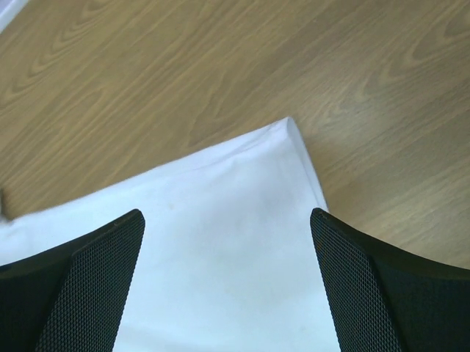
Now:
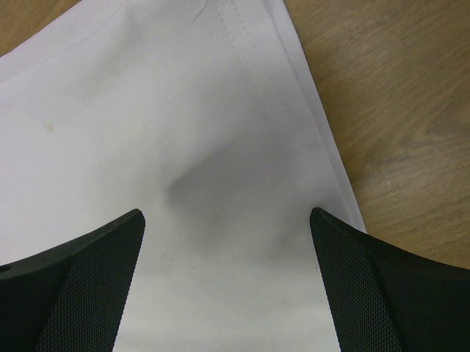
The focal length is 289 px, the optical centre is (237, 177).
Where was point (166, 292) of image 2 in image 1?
[201, 229]
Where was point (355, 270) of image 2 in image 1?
on the gripper
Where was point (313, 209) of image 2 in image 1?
on the gripper
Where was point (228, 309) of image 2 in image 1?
[241, 234]
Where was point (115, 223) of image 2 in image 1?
on the gripper
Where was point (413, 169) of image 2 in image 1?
[337, 125]
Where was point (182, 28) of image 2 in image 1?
[211, 67]
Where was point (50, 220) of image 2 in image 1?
[128, 187]
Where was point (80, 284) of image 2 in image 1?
on the gripper
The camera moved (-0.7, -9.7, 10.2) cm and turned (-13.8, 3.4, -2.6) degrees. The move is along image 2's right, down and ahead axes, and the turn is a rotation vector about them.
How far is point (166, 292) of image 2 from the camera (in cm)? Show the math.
Match in image 1: (201, 229)
Lens distortion: small
With the camera's turn undone = (201, 229) rotated by (13.8, -3.4, 2.6) degrees = (183, 157)
Disparity in y = 157 - 292 = -135 px
Pixels from centre = 157 - 177 = -20 px
Depth = (focal length * move down - pixels from centre * move ahead) / disparity = (289 * (-9.7) - (-20) * 10.2) / (-135) = (-2803.3 - (-204)) / (-135) = -2599.3 / (-135) = 19.3 cm
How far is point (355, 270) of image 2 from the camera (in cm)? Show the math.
Match in image 1: it moves with the camera, so can't triangulate
Estimated depth ≈ 9.3 cm
